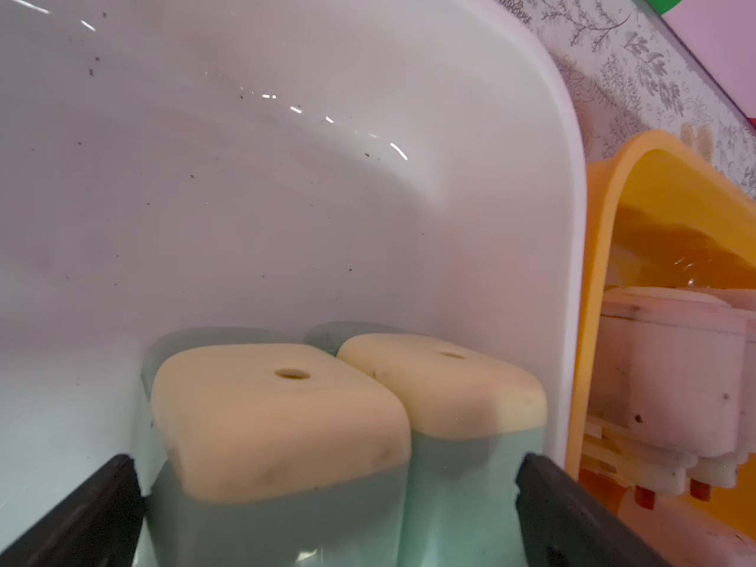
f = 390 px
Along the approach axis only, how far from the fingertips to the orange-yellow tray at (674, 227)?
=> Approximately 163 mm
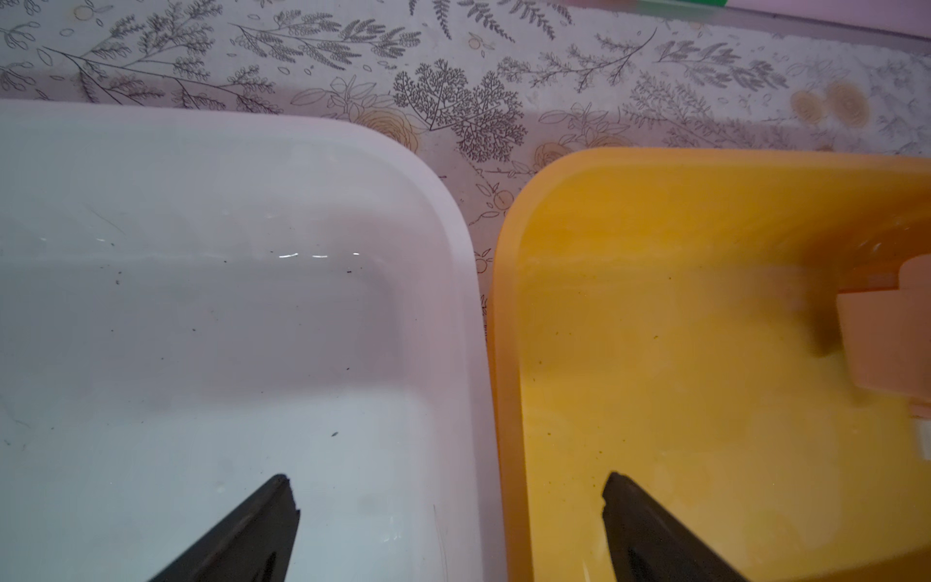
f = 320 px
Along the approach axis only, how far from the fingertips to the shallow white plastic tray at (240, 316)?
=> Approximately 77 mm
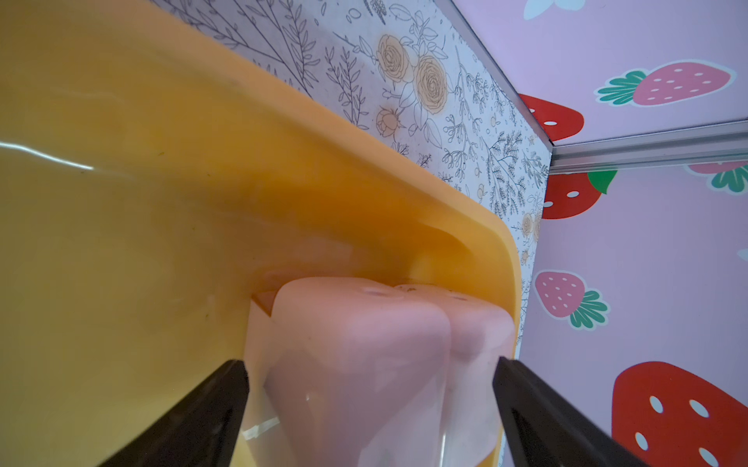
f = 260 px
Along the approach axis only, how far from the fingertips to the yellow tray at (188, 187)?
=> Approximately 38 mm
